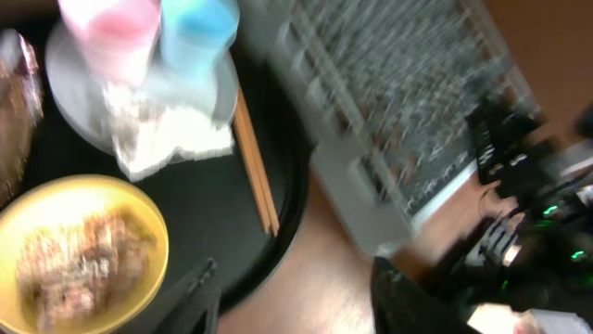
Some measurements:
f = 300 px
Which sideways direction, as seen in the image, moves the gripper toward the pink cup at column 112, row 26?
left
Would a straight-line move of 6 inches from the gripper's fingertips be enough to reach the light-blue cup at column 200, row 21?
no
